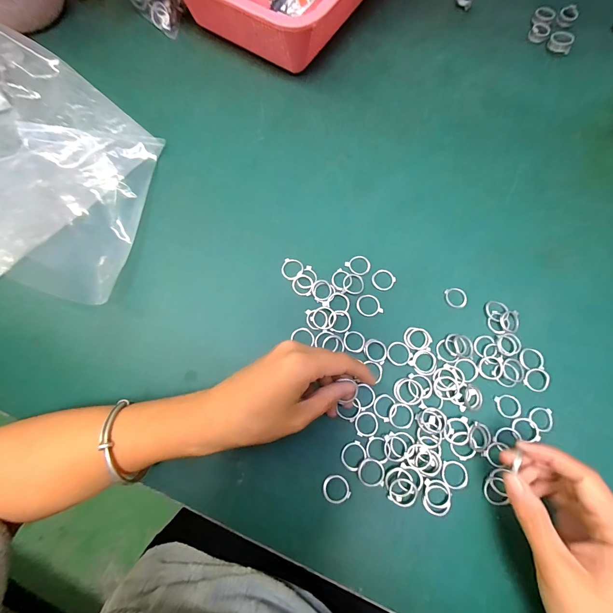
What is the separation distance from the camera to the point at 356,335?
0.30 meters

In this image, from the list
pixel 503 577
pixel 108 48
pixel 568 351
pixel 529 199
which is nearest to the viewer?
pixel 503 577

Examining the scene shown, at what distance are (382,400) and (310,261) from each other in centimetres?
15.1

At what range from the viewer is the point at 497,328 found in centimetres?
30.6

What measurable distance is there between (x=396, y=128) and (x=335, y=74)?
0.11m

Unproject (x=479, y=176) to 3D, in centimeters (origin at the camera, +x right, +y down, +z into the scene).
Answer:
(19.2, -14.5, 35.6)

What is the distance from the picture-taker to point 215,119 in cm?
37.8

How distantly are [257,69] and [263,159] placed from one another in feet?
0.44

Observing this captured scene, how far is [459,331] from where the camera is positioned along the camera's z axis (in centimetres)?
30.6

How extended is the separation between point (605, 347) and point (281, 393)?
317 mm

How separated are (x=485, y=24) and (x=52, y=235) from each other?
1.901 ft

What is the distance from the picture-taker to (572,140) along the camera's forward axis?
1.223ft

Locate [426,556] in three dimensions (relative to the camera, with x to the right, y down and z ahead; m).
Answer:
(0.097, 0.201, 0.257)

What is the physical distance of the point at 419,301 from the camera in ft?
1.03

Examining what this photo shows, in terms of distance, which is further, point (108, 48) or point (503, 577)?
point (108, 48)

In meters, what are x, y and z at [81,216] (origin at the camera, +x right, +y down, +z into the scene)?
(-0.238, -0.095, 0.338)

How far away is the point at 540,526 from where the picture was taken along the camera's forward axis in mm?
202

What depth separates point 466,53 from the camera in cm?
40.3

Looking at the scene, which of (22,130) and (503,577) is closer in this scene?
(503,577)

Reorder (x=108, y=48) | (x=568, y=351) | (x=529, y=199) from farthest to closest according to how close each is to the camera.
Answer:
(x=108, y=48), (x=529, y=199), (x=568, y=351)

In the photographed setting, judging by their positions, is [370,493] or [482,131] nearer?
[370,493]

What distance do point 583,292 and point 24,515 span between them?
510 millimetres

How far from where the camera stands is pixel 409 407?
285mm
